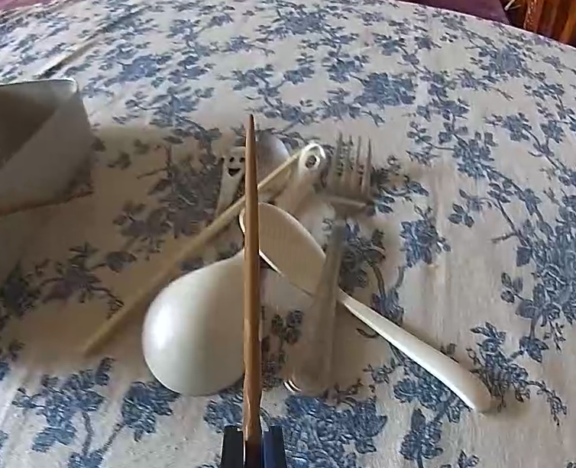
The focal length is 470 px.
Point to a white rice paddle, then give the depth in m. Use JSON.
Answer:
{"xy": [194, 331], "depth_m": 0.194}

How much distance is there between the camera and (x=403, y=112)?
363 mm

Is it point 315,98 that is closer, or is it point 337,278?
point 337,278

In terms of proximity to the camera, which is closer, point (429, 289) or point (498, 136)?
point (429, 289)

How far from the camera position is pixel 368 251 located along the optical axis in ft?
0.84

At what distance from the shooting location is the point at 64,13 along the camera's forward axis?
0.60 metres

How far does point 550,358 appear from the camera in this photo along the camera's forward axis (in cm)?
21.1

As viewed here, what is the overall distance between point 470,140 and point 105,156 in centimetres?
27.0

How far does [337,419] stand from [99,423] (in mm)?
106

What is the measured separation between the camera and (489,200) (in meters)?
0.29

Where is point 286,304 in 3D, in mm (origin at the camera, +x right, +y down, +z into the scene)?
(-1, 35, 232)

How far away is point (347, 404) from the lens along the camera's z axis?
7.67 inches

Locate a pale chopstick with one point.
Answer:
[163,273]

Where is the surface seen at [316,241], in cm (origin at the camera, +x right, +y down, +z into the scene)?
(1.6, 0.4, 26.2)

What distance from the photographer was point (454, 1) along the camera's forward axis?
92.9cm

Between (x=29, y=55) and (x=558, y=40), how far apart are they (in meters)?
0.81

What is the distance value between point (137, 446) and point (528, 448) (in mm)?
177

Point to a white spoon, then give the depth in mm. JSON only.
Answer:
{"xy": [377, 324], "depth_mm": 218}

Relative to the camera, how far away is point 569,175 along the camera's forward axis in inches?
12.63

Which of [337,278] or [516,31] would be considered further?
[516,31]

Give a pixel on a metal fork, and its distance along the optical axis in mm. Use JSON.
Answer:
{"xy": [331, 270], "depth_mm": 236}
